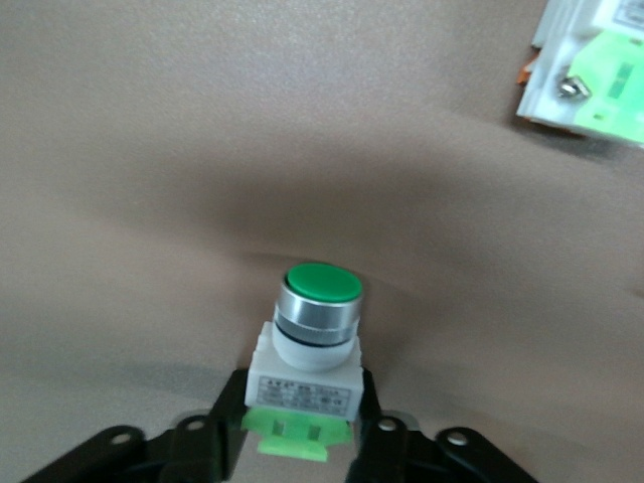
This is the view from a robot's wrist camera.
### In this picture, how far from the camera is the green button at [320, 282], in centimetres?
13.0

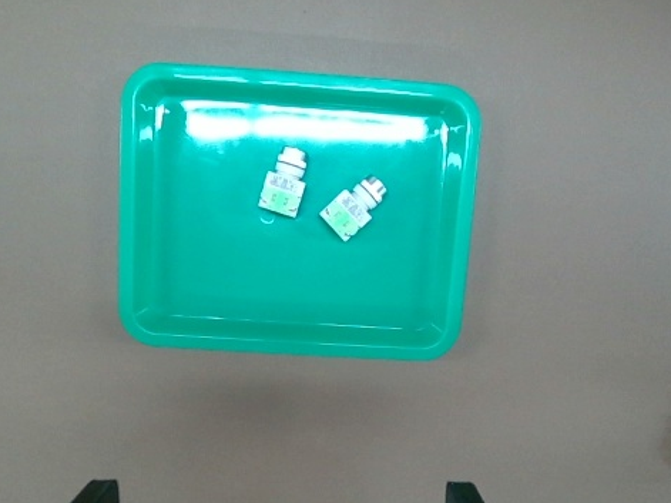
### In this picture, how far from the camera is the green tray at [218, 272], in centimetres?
55.5

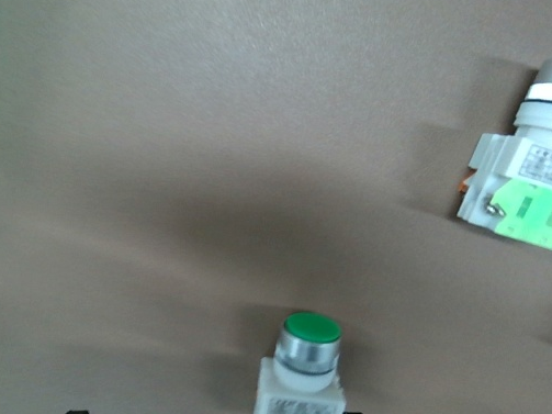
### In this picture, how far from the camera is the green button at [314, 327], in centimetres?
19.4

